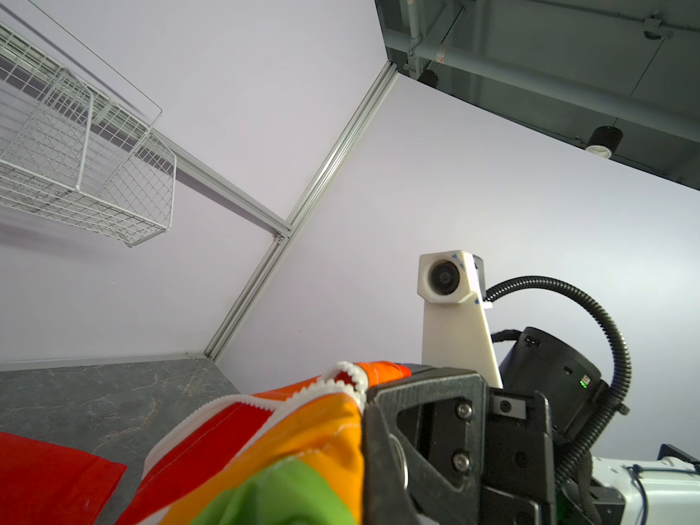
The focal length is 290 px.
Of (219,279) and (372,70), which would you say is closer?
(219,279)

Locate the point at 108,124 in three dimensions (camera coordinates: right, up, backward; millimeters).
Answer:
(-332, 177, -405)

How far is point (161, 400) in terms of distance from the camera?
1.859ft

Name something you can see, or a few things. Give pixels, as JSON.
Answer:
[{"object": "white zipper teeth", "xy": [339, 379]}]

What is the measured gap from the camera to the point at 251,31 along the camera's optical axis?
1.690ft

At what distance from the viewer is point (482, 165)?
761 millimetres

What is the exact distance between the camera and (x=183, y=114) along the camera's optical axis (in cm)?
48.8

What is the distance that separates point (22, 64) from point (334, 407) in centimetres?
48.3

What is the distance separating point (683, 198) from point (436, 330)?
790 millimetres

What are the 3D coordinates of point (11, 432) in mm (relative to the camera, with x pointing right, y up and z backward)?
(-425, -199, -376)

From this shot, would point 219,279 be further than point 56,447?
Yes

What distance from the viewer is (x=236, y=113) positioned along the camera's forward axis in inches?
22.24

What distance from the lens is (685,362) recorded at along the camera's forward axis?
561mm

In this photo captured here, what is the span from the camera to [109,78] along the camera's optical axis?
0.392 metres

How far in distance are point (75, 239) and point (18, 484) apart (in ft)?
0.991

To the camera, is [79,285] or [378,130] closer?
[79,285]

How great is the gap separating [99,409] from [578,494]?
2.043 ft

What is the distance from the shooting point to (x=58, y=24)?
0.335 m
